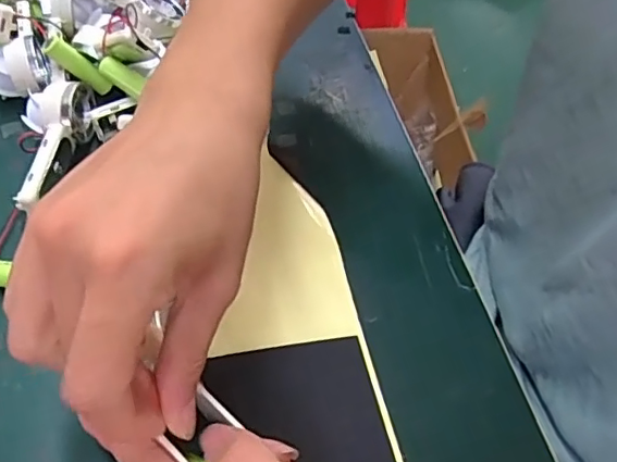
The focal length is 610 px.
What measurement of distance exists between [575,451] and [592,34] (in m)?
0.24

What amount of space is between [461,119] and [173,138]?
0.73m

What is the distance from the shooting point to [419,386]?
1.046 ft

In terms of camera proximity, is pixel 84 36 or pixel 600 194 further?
pixel 84 36

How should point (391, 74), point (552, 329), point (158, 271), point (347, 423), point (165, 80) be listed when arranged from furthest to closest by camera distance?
point (391, 74)
point (552, 329)
point (347, 423)
point (165, 80)
point (158, 271)

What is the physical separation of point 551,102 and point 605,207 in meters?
0.07

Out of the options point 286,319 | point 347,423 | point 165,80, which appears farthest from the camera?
point 286,319

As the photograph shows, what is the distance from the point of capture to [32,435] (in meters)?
0.28

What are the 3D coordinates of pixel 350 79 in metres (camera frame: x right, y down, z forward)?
(0.031, -0.113, 0.457)

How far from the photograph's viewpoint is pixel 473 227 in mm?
481

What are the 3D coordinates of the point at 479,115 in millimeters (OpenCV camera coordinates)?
(237, -161, 865)

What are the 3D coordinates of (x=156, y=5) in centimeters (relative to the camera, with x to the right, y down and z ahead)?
(-11.0, -16.3, 42.9)

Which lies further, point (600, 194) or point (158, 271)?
point (600, 194)

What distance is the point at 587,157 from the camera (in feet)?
1.14

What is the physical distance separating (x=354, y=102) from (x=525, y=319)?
0.19 m

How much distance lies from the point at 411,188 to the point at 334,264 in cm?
8.8

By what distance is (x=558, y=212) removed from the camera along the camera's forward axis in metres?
0.37

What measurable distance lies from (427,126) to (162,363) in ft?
2.67

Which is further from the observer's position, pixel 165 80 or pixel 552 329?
pixel 552 329

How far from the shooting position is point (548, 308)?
1.228 feet

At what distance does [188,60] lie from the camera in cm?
24.8

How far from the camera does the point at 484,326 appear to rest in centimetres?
34.2

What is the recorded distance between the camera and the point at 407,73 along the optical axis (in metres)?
1.03
